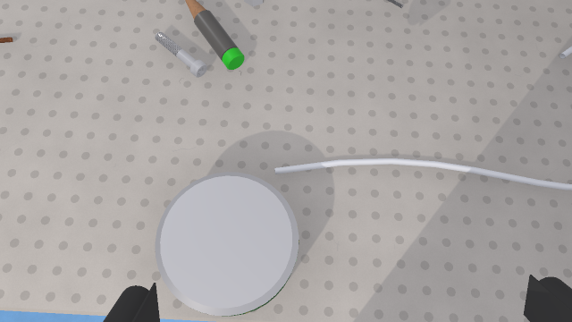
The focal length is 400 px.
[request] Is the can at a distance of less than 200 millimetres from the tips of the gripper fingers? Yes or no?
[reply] Yes
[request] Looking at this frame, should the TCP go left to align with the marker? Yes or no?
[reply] Yes
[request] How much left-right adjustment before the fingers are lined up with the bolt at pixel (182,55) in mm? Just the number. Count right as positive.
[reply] -93
